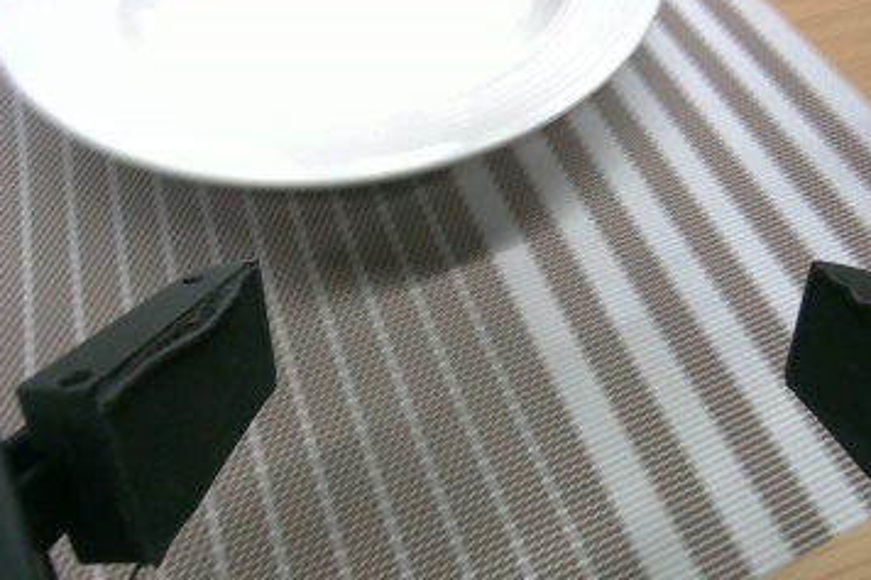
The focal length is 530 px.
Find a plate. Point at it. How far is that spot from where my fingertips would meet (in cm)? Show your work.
Where the fingertips would meet: at (544, 316), depth ≈ 11.2 cm
Plate: at (265, 89), depth ≈ 17.9 cm
Forward = object depth − fingertip depth = 17.9 − 11.2 = 6.7 cm
Right of the fingertips ≈ -8.8 cm
Down from the fingertips ≈ -7.3 cm
Total distance = √(forward² + right² + down²) = √(6.7² + (-8.8)² + (-7.3)²) = 13.3 cm
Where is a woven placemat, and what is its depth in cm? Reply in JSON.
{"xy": [534, 419], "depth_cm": 13.6}
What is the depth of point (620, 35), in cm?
15.1
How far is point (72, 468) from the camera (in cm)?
5.6
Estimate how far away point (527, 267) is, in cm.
15.6
